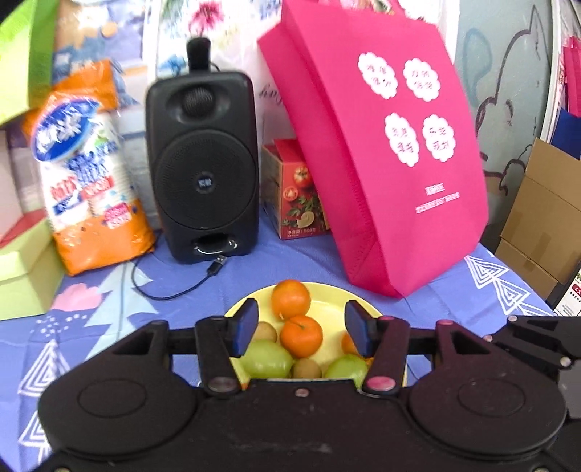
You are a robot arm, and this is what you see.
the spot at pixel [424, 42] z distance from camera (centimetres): 33
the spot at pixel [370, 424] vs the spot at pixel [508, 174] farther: spot at pixel [508, 174]
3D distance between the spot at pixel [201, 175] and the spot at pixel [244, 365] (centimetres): 20
